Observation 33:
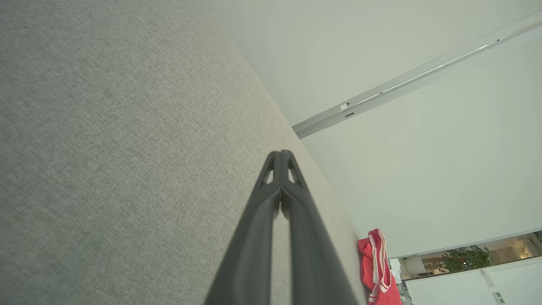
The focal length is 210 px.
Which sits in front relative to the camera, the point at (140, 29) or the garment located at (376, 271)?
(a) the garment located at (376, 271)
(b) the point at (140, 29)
(b)
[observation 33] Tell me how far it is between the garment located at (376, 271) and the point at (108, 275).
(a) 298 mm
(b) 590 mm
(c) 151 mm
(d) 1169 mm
(b)
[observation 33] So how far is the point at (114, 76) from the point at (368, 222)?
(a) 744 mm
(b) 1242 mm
(b)
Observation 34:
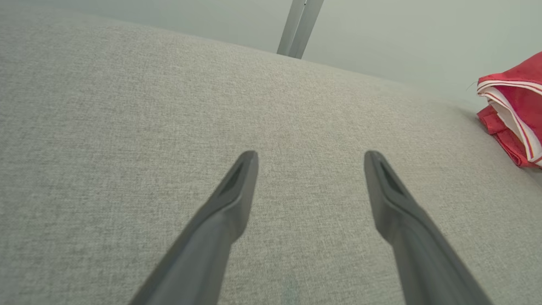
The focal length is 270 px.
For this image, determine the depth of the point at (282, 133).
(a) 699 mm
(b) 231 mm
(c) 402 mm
(b)
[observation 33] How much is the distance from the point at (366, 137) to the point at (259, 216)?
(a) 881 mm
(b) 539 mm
(a)
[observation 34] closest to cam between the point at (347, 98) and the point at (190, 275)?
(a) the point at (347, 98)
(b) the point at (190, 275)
(b)
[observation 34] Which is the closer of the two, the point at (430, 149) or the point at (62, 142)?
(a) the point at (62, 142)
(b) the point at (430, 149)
(a)
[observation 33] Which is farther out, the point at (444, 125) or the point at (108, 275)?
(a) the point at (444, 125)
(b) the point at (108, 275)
(a)
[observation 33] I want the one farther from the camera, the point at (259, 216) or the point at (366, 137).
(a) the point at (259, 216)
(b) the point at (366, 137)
(b)
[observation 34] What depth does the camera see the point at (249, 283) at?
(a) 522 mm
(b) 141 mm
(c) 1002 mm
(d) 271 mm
(b)
